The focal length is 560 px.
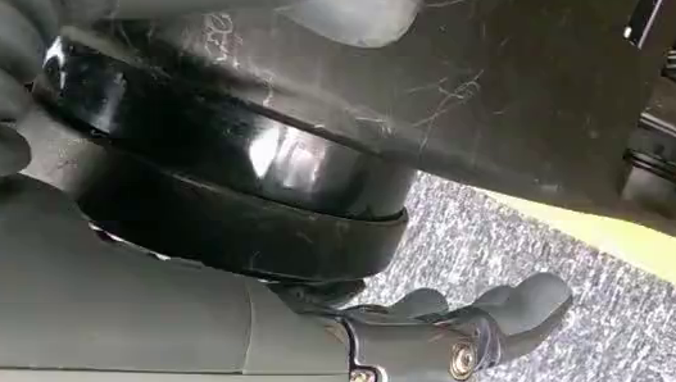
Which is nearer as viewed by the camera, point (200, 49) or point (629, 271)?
point (200, 49)

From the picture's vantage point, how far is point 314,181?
0.344 ft

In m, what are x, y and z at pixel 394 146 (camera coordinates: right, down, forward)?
(0.010, -0.008, 0.100)

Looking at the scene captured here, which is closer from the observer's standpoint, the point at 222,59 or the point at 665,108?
the point at 222,59

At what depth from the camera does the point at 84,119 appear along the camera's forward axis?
10.8 centimetres

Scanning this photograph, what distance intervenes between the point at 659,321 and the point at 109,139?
473 mm

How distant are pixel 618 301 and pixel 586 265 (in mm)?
41

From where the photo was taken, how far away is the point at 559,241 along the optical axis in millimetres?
491

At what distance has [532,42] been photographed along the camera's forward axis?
104 millimetres

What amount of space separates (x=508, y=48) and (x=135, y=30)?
6.4 cm

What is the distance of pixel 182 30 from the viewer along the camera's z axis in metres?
0.09

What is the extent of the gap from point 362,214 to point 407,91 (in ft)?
0.10

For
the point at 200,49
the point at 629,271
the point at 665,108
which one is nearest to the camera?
the point at 200,49

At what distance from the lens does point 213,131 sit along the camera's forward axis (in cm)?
10.0

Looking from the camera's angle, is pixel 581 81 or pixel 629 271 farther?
pixel 629 271

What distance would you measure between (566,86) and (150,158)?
8.3 cm

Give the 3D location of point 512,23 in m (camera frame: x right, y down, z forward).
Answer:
(0.033, -0.032, 0.100)

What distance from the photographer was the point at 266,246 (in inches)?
4.28

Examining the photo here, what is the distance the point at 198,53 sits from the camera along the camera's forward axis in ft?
0.28

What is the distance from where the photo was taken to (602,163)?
0.12 meters

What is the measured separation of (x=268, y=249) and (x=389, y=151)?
30 millimetres

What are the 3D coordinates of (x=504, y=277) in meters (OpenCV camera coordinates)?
(0.161, 0.083, 0.518)

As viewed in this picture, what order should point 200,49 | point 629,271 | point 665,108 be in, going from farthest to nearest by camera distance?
point 629,271 > point 665,108 > point 200,49
